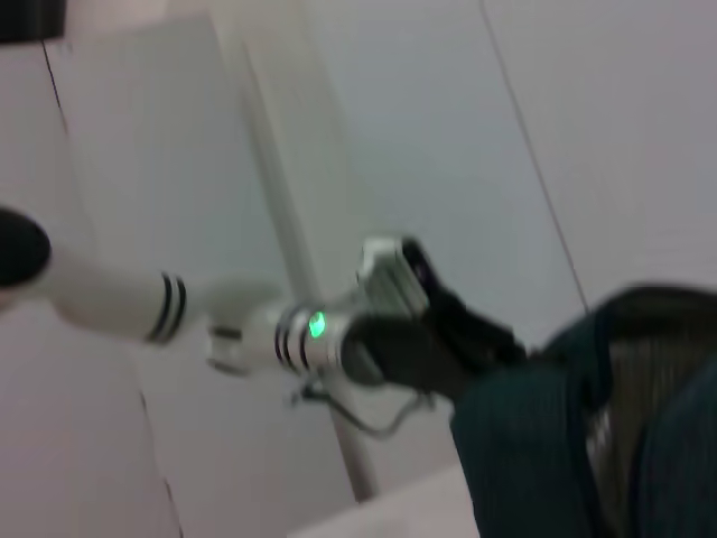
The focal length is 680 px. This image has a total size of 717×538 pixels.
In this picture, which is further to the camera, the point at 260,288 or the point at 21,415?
the point at 21,415

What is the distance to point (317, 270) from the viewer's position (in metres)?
1.336

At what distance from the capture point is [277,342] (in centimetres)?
47.2

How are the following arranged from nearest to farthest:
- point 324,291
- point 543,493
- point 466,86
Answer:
point 543,493
point 466,86
point 324,291

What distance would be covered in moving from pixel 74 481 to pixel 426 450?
2.519 ft

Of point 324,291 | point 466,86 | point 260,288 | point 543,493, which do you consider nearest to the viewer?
point 543,493

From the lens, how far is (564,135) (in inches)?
28.15

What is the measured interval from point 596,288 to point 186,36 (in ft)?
3.656

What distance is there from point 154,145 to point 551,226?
998 millimetres

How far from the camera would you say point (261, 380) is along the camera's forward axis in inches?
59.08

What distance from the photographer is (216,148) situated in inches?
57.90

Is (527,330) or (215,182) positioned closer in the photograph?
(527,330)

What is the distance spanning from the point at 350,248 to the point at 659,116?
656 millimetres

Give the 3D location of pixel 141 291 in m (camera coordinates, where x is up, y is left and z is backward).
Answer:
(-0.015, 0.161, -0.488)

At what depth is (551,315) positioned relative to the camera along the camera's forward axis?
80.4 cm

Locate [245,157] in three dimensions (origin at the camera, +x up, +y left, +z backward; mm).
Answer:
(246, 260, -1472)

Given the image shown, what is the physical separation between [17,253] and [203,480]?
46.69 inches

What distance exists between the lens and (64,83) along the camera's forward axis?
1.480m

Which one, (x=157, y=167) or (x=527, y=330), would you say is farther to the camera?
(x=157, y=167)

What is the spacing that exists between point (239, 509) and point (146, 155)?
79.9cm

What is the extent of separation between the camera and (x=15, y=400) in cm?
141.1

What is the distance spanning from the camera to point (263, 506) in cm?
151.0

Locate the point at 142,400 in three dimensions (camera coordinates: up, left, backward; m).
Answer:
(-0.282, 0.485, -1.483)
